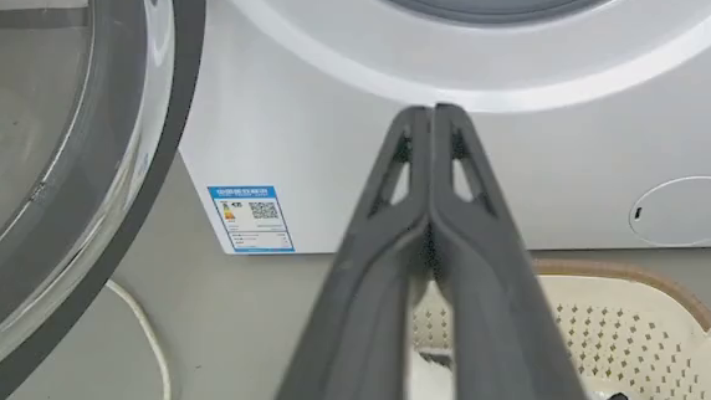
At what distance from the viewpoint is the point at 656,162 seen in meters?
0.540

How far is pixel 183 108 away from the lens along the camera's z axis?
0.444 metres

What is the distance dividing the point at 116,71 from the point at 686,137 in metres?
0.458

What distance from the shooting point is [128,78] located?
1.108ft

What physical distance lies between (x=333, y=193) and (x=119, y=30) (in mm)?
317

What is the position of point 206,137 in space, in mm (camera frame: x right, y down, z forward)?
(-137, -59, 587)

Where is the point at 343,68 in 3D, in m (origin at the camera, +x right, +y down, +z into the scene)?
(-0.012, -0.110, 0.514)

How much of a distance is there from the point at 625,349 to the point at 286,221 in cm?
35.4

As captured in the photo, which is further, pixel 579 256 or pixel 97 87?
pixel 579 256

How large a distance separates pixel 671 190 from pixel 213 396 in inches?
19.27

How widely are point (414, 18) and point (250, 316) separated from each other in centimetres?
38.3

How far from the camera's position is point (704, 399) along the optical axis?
1.479 feet

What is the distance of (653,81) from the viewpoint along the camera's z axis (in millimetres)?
469

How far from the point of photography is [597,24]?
0.457 metres

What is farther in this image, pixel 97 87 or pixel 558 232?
pixel 558 232

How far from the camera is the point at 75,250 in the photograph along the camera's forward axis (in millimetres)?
311

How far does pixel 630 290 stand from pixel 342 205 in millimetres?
287

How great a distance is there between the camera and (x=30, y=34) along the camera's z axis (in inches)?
13.64

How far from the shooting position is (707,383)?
1.462ft

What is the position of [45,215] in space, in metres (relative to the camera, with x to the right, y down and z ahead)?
(-0.167, 0.007, 0.360)
